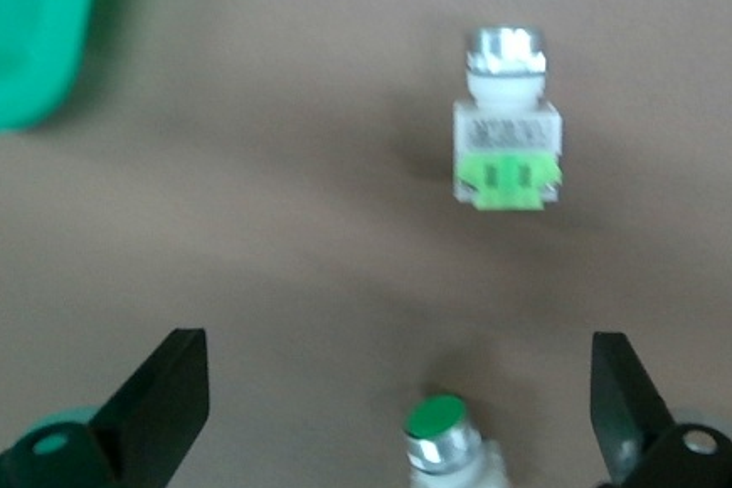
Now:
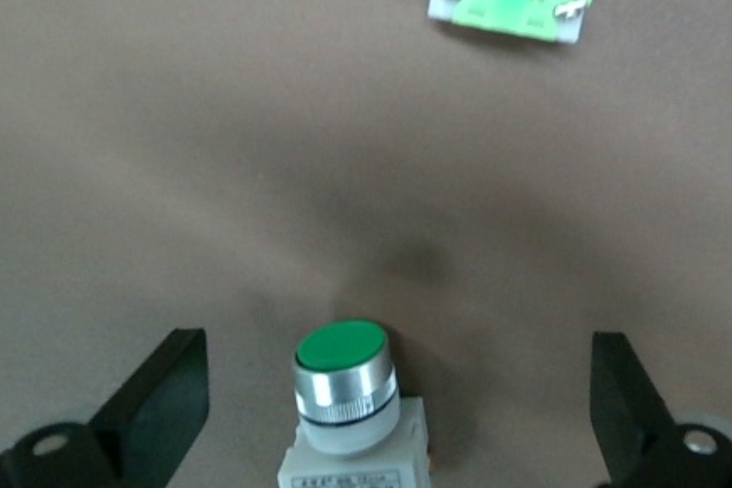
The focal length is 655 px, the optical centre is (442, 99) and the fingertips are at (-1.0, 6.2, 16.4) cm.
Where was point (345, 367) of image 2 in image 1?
[440, 432]
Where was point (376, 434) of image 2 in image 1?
[472, 474]
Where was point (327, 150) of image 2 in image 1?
[404, 287]
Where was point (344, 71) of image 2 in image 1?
[406, 236]
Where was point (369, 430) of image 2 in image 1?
[467, 473]
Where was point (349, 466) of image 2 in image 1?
out of view
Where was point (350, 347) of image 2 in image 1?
[442, 417]
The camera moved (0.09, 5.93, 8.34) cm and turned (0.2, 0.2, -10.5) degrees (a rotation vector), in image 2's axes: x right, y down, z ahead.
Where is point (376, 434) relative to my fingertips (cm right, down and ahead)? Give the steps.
Match in image 1: (472, 474)
Lens distortion: small
Corrected for the turn = (472, 474) rotated by (-0.2, -0.2, 10.5) degrees = (401, 476)
Parallax in y = 476 − 434 = 42 px
Pixels from centre = 476 − 99 = 377 px
Depth = (focal length × move down − pixels from centre × move ahead) / parallax = (655 × 5.93 − 377 × 8.34) / 42 = (3884.15 − 3144.18) / 42 = 739.97 / 42 = 17.6 cm
Right of the camera = (x − centre x) × depth / focal length = (376 − 442) × 17.6 / 655 = -1.8 cm
Down from the camera = (y − centre y) × depth / focal length = (434 − 99) × 17.6 / 655 = 9.0 cm
From the fingertips = (right, down, depth) − fingertips = (-1.8, 9.0, 17.6) − (-1.0, 6.2, 16.4) = (-0.8, 2.8, 1.2) cm
Would the fingertips close on that exact spot? no
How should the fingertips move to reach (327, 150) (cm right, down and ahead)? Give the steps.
Match in image 1: (404, 287)
Lens distortion: small
Corrected for the turn = (404, 287) rotated by (-0.2, -0.2, 10.5) degrees = (368, 279)
Parallax in y = 279 − 150 = 129 px
Pixels from centre = 279 − 99 = 180 px
Depth = (focal length × move down − pixels from centre × move ahead) / parallax = (655 × 5.93 − 180 × 8.34) / 129 = (3884.15 − 1501.2) / 129 = 2382.95 / 129 = 18.5 cm
Right of the camera = (x − centre x) × depth / focal length = (327 − 442) × 18.5 / 655 = -3.2 cm
Down from the camera = (y − centre y) × depth / focal length = (150 − 99) × 18.5 / 655 = 1.4 cm
From the fingertips = (right, down, depth) − fingertips = (-3.2, 1.4, 18.5) − (-1.0, 6.2, 16.4) = (-2.2, -4.8, 2.1) cm
Would the fingertips close on that exact spot? no
